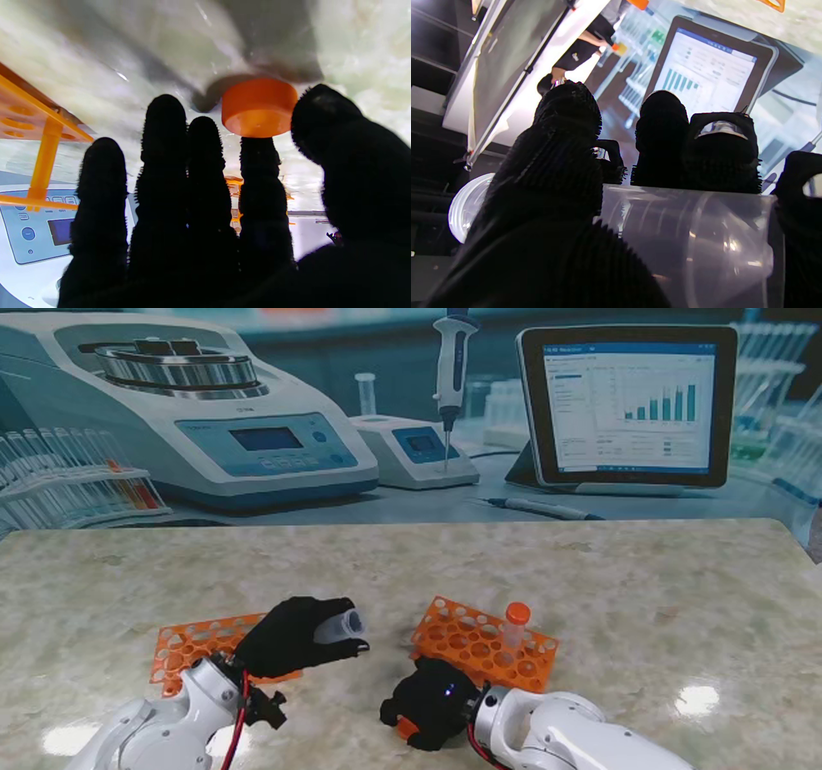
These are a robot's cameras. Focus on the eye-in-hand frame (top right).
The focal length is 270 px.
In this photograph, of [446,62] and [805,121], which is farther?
[446,62]

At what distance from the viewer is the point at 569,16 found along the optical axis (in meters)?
1.431

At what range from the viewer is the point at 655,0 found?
38.34 inches

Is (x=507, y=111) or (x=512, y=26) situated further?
(x=512, y=26)

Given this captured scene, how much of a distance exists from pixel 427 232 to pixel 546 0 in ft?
8.273

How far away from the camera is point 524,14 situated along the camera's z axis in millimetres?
2050

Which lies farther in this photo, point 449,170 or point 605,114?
point 449,170

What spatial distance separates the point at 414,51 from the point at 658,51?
4.054 meters

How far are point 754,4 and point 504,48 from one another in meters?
2.028

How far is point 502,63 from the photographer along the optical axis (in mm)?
1962

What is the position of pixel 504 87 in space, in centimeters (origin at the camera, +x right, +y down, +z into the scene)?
(-64.2, -38.8, 168.1)

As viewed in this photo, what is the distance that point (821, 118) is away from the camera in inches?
21.26

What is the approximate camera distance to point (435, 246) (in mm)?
2893

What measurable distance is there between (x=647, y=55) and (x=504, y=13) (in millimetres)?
2150

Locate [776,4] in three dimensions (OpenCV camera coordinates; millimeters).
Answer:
(158, -149, 247)

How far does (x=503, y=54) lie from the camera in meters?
2.021

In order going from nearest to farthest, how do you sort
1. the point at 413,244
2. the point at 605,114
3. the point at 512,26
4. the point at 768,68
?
the point at 768,68 → the point at 605,114 → the point at 512,26 → the point at 413,244

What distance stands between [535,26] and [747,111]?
1.492 metres

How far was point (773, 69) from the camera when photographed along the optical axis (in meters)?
0.656

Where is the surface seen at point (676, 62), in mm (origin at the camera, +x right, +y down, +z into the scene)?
(200, -305, 876)

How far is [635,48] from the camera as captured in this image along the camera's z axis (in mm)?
1002

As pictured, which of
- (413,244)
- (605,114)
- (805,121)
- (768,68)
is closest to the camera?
(805,121)

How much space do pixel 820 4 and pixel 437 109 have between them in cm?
445.1
